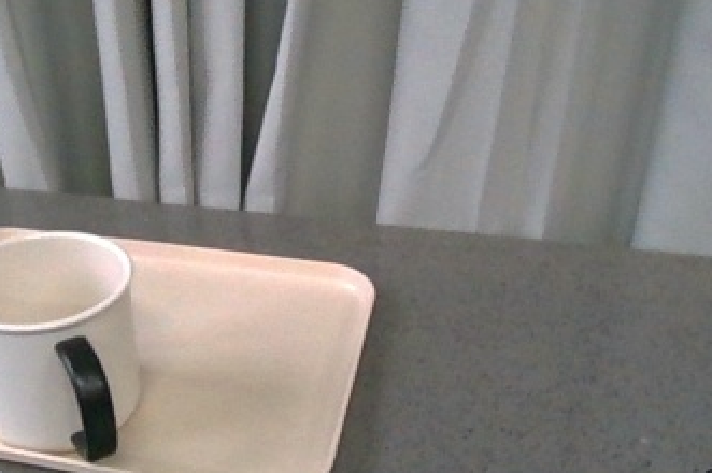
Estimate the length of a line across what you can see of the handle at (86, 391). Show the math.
Real size ≈ 6.0 cm
Opposite edges: (77, 338), (99, 459)
Size in the image = √((99 − 77)² + (459 − 338)²) = 123 px
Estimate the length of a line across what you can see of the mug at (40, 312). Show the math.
Real size ≈ 11.9 cm
Opposite edges: (35, 233), (49, 449)
Size in the image = √((49 − 35)² + (449 − 233)²) = 216 px
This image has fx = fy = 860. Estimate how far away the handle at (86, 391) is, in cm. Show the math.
Distance = focal length × real size / size in the image = 860 × 6.0 / 123 = 42.0 cm
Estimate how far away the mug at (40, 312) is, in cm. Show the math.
Distance = focal length × real size / size in the image = 860 × 11.9 / 216 = 47.4 cm
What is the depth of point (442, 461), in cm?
44.7
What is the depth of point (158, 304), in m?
0.575
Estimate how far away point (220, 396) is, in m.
0.491
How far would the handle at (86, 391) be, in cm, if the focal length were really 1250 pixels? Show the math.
Distance = focal length × real size / size in the image = 1250 × 6.0 / 123 = 61.0 cm
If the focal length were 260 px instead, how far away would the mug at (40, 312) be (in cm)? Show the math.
Distance = focal length × real size / size in the image = 260 × 11.9 / 216 = 14.3 cm
